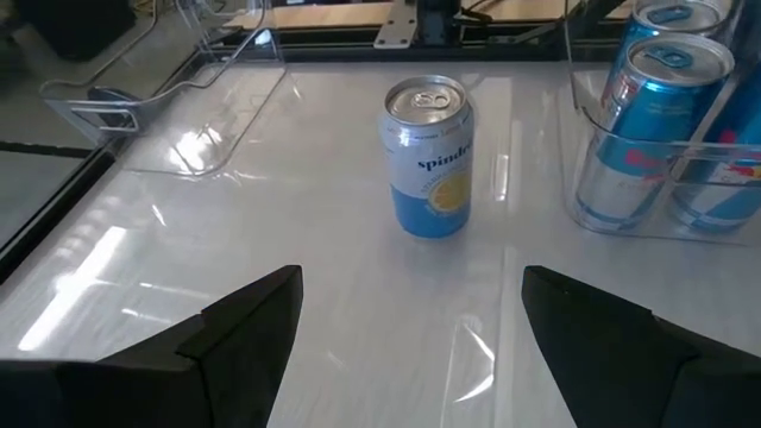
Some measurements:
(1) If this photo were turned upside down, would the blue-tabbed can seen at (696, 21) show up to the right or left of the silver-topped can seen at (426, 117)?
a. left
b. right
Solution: a
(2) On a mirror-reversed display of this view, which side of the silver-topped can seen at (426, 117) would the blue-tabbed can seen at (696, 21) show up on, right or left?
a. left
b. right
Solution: a
